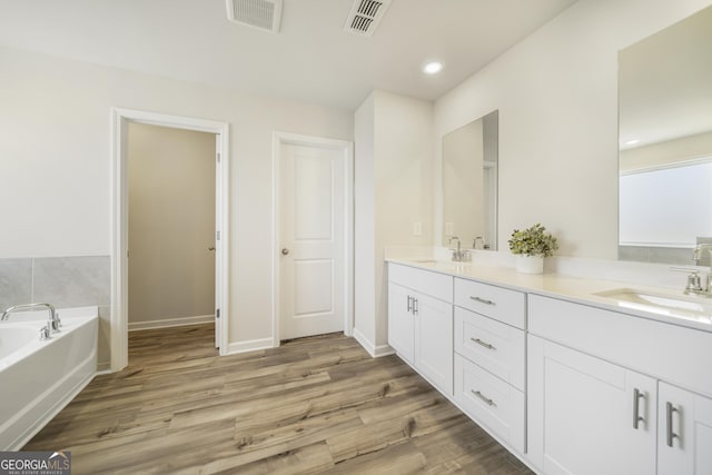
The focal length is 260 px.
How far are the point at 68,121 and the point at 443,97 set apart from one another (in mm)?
3138

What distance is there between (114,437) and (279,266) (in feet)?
5.11

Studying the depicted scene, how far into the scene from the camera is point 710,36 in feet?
3.46

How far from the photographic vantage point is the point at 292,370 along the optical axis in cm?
210

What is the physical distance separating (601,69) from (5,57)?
391cm

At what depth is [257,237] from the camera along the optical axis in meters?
2.50

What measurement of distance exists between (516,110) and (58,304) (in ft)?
12.1

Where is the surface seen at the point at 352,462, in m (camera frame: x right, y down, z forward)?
(-0.02, 1.11, 1.27)

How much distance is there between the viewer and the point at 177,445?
137 cm

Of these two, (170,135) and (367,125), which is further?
(170,135)

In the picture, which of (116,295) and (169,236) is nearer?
(116,295)

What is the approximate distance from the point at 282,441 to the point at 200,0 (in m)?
2.53

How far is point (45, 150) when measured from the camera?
1.92 meters

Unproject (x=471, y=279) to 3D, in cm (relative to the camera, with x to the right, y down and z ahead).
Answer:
(67, 25, 149)

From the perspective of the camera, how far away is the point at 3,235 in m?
1.85

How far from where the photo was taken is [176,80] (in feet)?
7.39

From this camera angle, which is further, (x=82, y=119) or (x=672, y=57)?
(x=82, y=119)

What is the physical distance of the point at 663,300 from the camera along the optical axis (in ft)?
3.57

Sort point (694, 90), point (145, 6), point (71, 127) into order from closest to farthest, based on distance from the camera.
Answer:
point (694, 90), point (145, 6), point (71, 127)

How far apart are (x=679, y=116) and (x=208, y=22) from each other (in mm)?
2584

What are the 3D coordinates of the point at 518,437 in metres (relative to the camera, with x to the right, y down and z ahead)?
(0.78, 0.96, 1.23)

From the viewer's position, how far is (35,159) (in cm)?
190

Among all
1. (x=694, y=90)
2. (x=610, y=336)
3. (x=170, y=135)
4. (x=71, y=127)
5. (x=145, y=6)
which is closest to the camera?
(x=610, y=336)
